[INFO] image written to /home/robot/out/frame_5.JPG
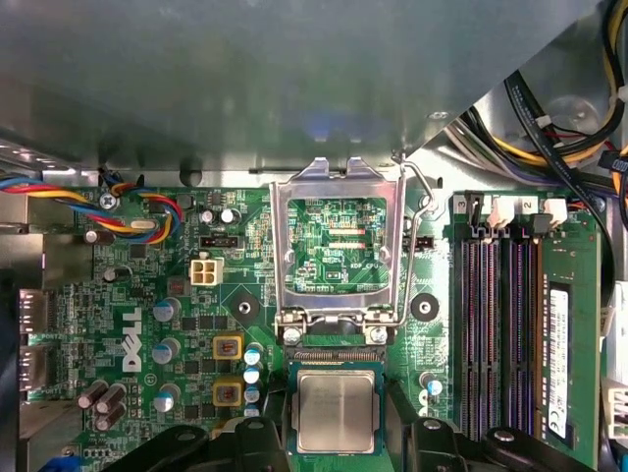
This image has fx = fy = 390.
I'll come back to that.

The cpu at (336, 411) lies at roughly 15.0 cm from the camera.
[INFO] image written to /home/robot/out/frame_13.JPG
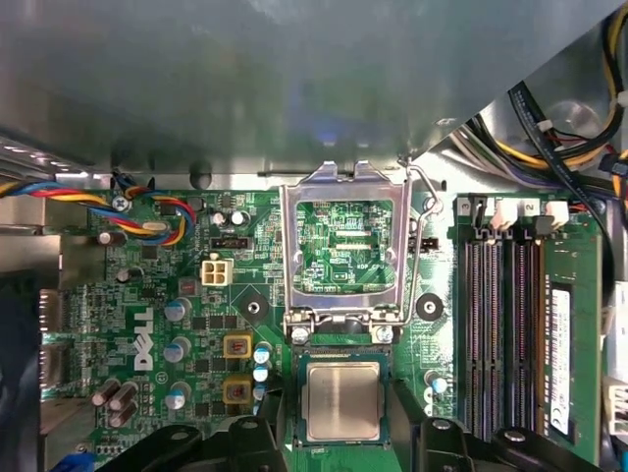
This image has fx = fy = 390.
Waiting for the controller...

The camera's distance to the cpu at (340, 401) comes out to 15.9 cm.
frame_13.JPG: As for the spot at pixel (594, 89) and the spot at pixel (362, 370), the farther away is the spot at pixel (594, 89).
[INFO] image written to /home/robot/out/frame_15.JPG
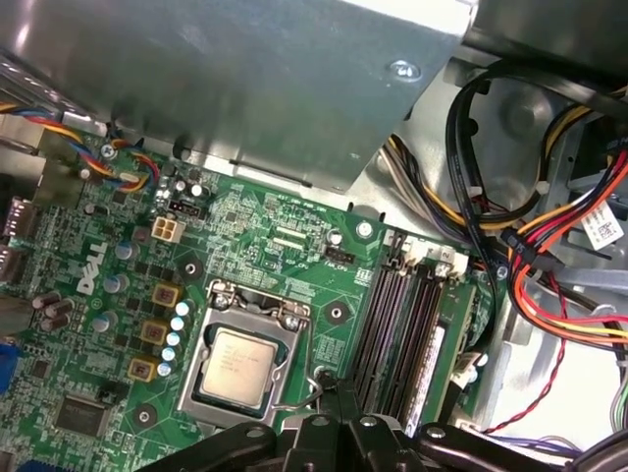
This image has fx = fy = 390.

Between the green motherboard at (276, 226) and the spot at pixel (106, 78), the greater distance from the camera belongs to the green motherboard at (276, 226).
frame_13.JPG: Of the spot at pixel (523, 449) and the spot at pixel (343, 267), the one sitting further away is the spot at pixel (343, 267).
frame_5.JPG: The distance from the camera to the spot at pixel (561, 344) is 14.2 cm.
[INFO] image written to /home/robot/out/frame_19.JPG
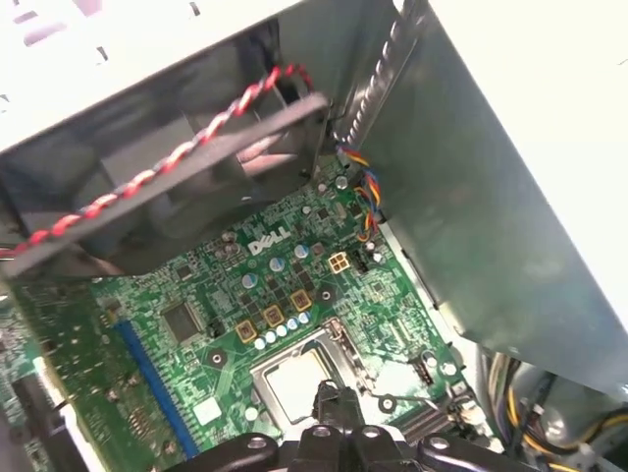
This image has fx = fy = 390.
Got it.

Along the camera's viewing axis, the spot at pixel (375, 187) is 17.1 cm out.
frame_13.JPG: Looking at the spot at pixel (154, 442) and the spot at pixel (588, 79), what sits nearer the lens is the spot at pixel (154, 442).
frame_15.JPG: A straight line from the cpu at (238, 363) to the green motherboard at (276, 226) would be 6.9 cm long.
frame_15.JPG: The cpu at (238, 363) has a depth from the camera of 18.6 cm.
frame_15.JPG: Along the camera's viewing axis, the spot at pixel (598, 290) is 19.5 cm out.
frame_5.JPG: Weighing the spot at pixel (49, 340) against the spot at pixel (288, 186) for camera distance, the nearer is the spot at pixel (288, 186).
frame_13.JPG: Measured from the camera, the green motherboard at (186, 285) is 16.4 cm away.
